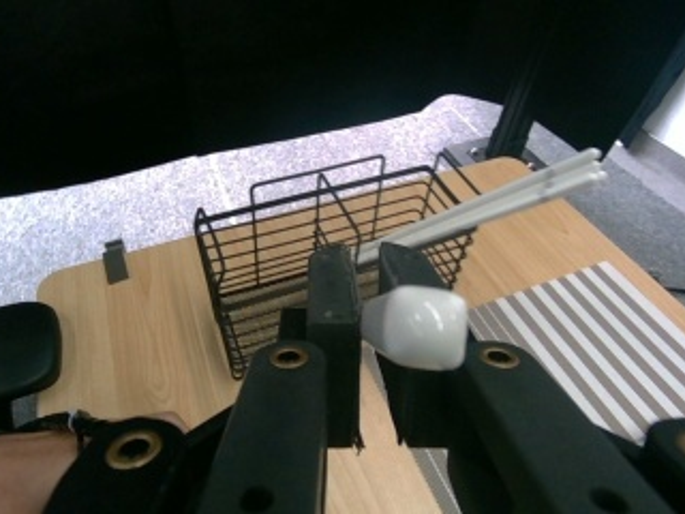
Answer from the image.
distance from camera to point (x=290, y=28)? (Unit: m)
1.168 metres.

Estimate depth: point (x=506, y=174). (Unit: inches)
24.2 inches.

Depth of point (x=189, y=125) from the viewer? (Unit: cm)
123.7 centimetres.

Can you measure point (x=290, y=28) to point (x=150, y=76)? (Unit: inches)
14.4 inches.

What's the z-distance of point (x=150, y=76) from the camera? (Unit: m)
1.093 metres.

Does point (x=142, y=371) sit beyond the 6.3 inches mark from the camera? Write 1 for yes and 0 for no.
1

